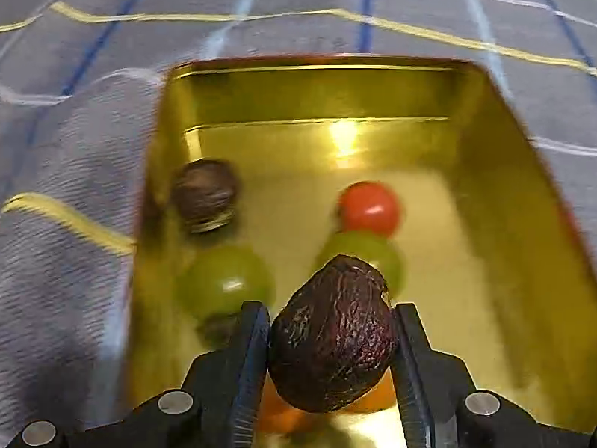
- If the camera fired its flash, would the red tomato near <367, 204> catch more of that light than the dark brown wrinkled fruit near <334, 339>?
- no
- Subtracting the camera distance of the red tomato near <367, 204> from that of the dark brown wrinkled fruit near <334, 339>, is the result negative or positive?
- negative
